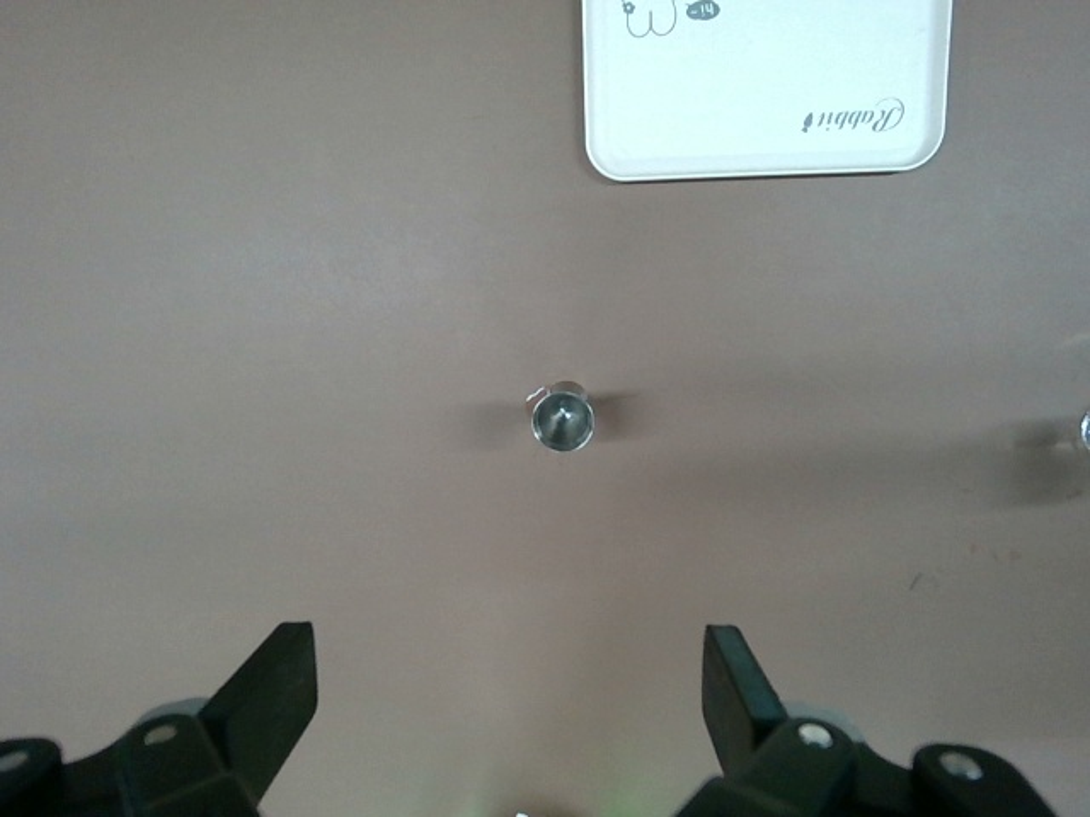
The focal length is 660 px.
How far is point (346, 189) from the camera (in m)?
0.59
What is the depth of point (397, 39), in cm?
57.3
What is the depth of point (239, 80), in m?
0.58
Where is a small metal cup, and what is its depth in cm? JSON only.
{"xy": [562, 416], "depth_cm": 58.5}
